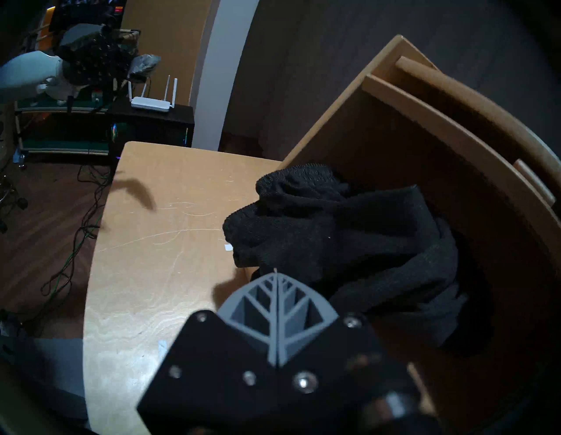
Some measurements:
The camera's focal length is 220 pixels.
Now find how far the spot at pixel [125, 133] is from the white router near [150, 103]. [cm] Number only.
21.0
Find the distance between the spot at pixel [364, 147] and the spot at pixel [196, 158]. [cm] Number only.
44.5
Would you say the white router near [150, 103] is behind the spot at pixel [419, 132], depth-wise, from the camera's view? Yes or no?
yes
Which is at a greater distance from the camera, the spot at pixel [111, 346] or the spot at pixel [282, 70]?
spot at pixel [282, 70]
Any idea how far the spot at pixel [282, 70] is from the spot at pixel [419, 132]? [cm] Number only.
226.2
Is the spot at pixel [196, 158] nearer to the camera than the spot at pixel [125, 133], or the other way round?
spot at pixel [196, 158]
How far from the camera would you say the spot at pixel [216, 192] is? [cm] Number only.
50.2
